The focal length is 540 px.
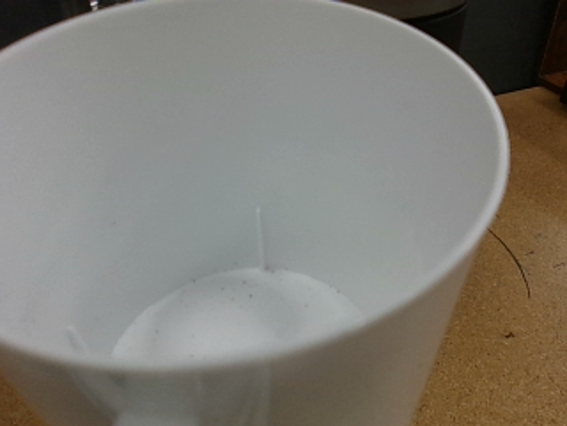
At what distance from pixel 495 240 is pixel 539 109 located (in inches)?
13.48

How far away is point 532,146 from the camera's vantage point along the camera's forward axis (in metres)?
0.701

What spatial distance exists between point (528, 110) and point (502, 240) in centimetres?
32.7

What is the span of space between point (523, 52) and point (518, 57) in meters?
0.011

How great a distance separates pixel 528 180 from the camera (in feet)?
2.086

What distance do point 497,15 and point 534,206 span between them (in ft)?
1.121

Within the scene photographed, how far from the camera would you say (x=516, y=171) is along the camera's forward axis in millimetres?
652

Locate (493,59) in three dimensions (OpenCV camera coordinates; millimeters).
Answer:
(303, -230, 823)

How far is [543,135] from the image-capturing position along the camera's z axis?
724 millimetres

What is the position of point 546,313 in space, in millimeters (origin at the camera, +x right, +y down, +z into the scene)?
(215, 85, 463)

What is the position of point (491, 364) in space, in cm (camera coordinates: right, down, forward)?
(15.3, 11.6, 41.9)

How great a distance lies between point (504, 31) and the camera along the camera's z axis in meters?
0.805

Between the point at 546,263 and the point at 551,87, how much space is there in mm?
438

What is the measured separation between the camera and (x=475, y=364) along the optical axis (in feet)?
1.374

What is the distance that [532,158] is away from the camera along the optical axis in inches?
26.57

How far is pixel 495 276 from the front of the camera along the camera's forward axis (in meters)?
0.500

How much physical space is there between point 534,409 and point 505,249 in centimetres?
18.1

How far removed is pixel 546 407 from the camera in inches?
15.30
